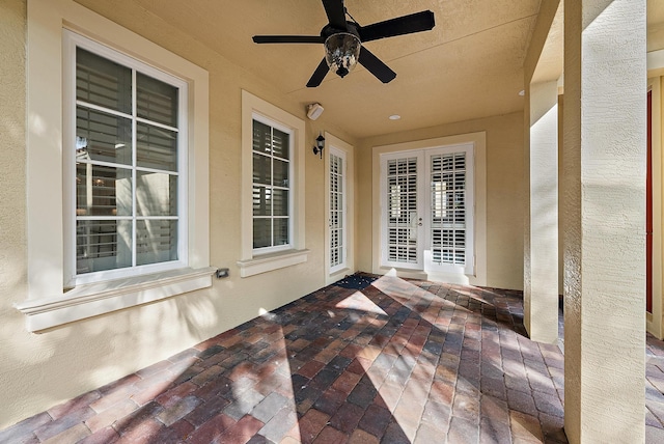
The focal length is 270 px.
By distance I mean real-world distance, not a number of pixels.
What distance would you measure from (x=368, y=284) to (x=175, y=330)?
2.96m

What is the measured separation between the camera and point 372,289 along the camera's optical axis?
13.7 ft

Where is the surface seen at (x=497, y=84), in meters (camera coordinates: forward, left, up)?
(3.21, -2.00, 1.66)

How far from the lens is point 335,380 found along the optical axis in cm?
189

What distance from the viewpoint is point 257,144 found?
321 centimetres

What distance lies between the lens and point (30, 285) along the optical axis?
61.7 inches

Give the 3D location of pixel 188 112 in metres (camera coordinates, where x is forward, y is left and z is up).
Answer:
(2.44, 1.32, 1.01)

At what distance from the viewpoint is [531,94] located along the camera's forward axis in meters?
2.48

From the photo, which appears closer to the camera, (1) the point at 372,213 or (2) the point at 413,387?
(2) the point at 413,387

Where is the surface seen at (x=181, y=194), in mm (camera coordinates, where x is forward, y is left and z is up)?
(2418, 1375, 250)

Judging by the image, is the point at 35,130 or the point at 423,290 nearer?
the point at 35,130

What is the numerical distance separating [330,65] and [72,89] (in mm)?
1737

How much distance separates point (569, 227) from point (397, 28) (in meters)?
1.56

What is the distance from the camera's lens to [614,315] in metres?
1.21

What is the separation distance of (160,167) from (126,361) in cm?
154

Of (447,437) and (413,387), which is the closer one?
(447,437)

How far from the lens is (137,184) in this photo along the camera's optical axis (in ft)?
7.03

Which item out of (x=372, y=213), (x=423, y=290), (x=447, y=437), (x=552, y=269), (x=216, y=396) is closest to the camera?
(x=447, y=437)

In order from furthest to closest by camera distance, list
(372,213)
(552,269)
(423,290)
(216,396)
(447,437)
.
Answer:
(372,213) → (423,290) → (552,269) → (216,396) → (447,437)

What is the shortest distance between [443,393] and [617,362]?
926mm

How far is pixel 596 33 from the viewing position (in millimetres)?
1220

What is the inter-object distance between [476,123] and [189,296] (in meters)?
4.73

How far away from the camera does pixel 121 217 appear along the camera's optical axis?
2.04 metres
